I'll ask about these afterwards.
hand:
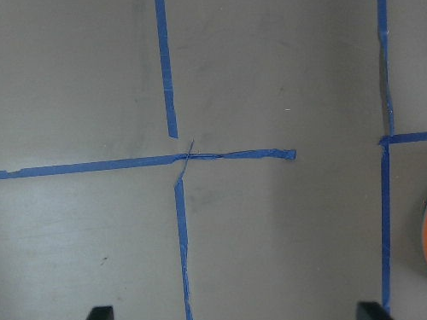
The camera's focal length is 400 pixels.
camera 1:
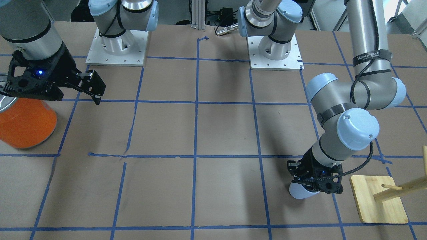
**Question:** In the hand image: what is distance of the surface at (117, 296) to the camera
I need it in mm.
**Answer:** 462 millimetres

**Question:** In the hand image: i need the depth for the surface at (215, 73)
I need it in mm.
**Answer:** 439 millimetres

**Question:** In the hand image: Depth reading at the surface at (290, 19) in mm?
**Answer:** 437 millimetres

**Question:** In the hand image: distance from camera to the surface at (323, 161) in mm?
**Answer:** 456 millimetres

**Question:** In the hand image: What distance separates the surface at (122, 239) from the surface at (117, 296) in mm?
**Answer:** 71 millimetres

